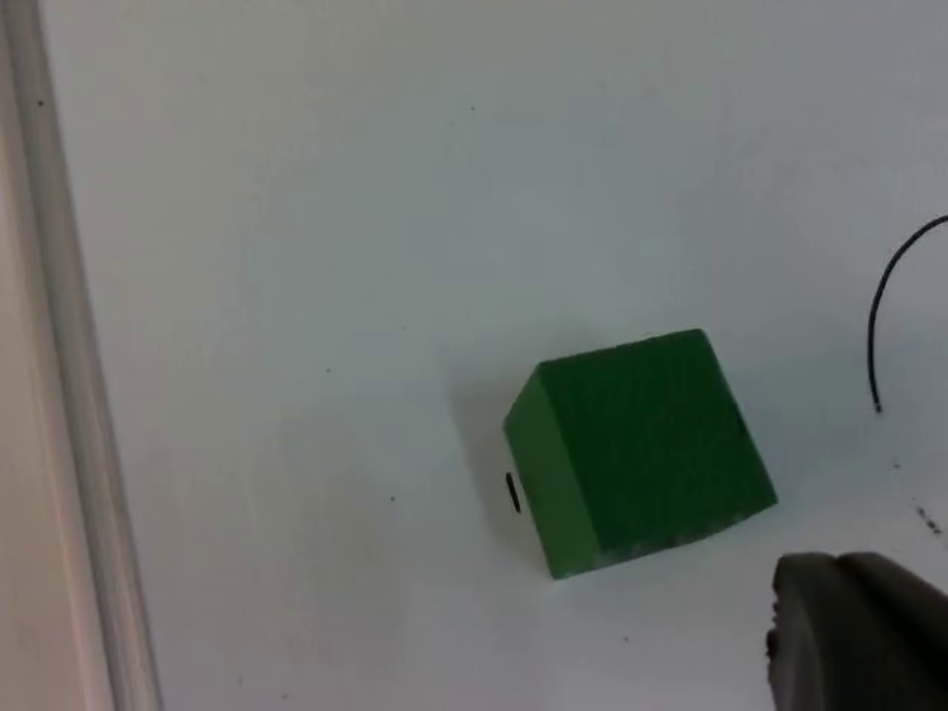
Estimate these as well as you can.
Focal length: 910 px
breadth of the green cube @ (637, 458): 0.067m
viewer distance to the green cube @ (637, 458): 0.227m
